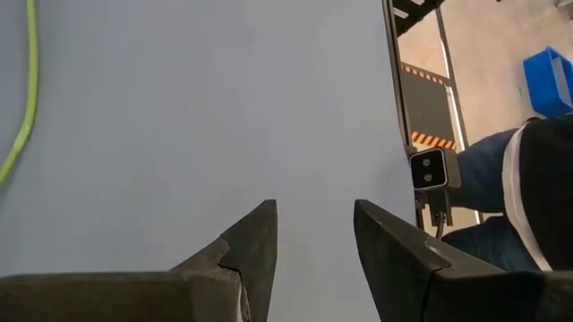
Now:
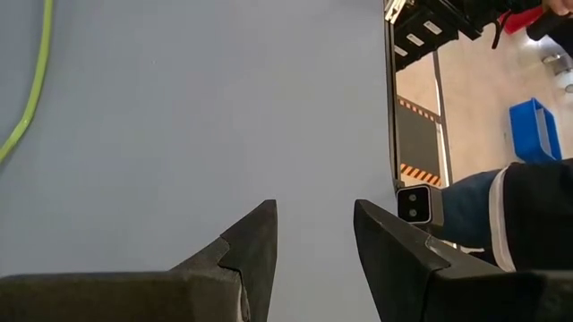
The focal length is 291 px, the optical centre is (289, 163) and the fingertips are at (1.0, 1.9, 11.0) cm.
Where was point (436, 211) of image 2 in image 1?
[452, 174]
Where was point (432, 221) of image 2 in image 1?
[449, 183]
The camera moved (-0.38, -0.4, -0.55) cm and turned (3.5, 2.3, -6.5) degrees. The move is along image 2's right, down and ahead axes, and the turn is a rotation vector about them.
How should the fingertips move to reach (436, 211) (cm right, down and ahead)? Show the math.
In image 1: (452, 174)
Lens distortion: small
Corrected for the turn = (452, 174) rotated by (-3.5, -2.3, 6.5) degrees = (435, 209)
Shift in y = 209 - 211 = -2 px, too small to triangulate
Depth by eye ≈ 32.6 cm
Right of the camera = (x - centre x) * depth / focal length = (436 - 289) * 32.6 / 291 = 16.5 cm
Down from the camera = (y - centre y) * depth / focal length = (211 - 163) * 32.6 / 291 = 5.4 cm
From the fingertips = (right, down, depth) - fingertips = (16.5, 5.4, 32.6) - (1.0, 1.9, 11.0) = (15.5, 3.5, 21.6) cm
Would closing now pinch that exact spot? no
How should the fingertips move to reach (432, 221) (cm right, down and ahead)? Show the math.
In image 1: (449, 183)
Lens distortion: small
Corrected for the turn = (449, 183) rotated by (-3.5, -2.3, 6.5) degrees = (431, 217)
Shift in y = 217 - 221 = -4 px, too small to triangulate
Depth by eye ≈ 31.8 cm
Right of the camera ≈ 15.8 cm
Down from the camera ≈ 6.3 cm
From the fingertips = (right, down, depth) - fingertips = (15.8, 6.3, 31.8) - (1.0, 1.9, 11.0) = (14.8, 4.4, 20.8) cm
Would closing now pinch that exact spot? no
